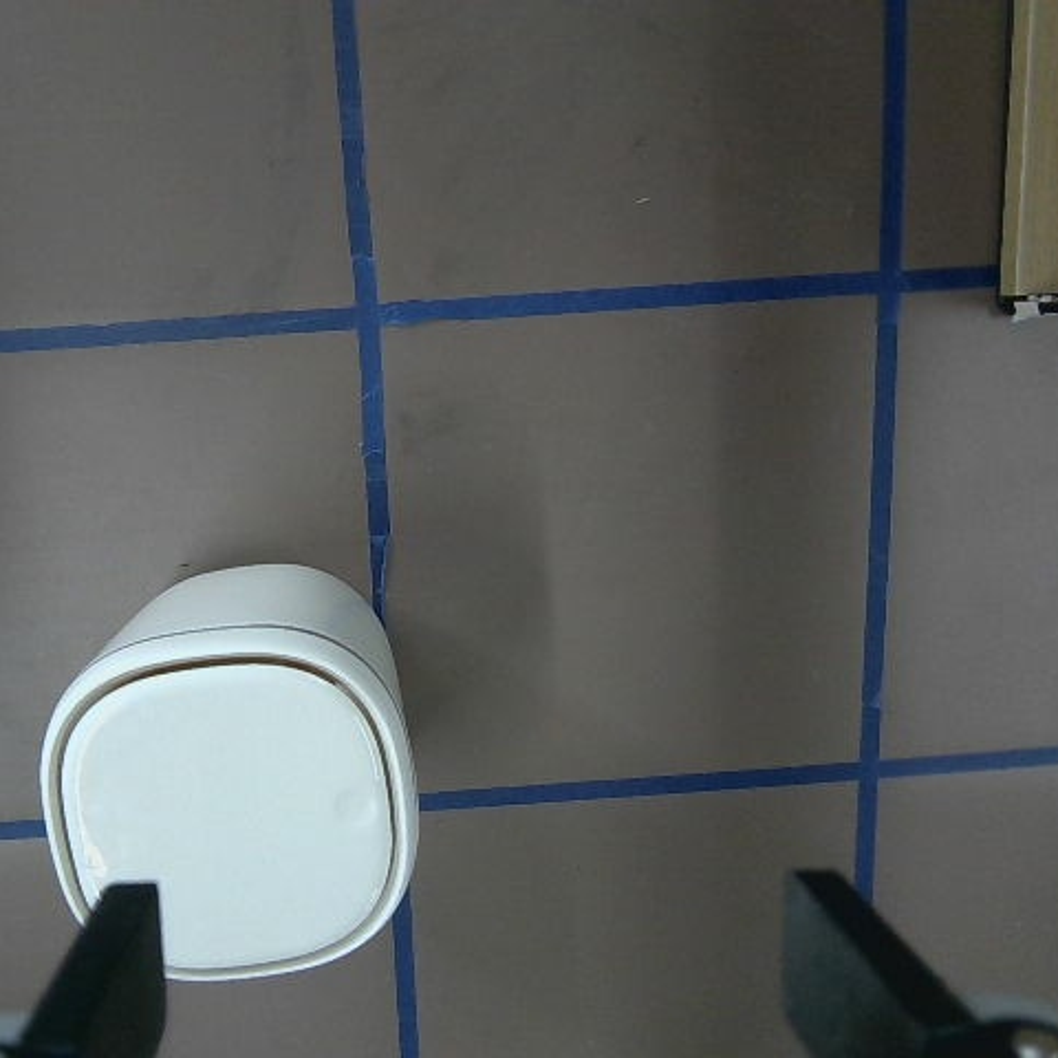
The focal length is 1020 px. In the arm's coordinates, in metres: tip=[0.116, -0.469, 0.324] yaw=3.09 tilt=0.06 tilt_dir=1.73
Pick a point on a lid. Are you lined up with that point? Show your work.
Lid: at (225, 783)
Where the gripper would land: (410, 553)
Offset right in the image ≈ -0.067 m
Offset up in the image ≈ -0.056 m
Image right, in the arm's axes = (cos(yaw), sin(yaw)) = (cos(3.09), sin(3.09)) = (-0.999, 0.052)
Image up, in the arm's axes = (-sin(yaw), cos(yaw)) = (-0.052, -0.999)
Move = offset right × image right + offset up × image up = -0.067 × (-0.999, 0.052) + (-0.056) × (-0.052, -0.999) = (0.070, 0.052) m
New position = tip + move = (0.116, -0.469) + (0.070, 0.052) = (0.186, -0.417) m
Length of the move = √(0.070² + 0.052²) = 0.087 m
Lined up (within 0.02 m)? 0.087 ≥ 0.02, so no
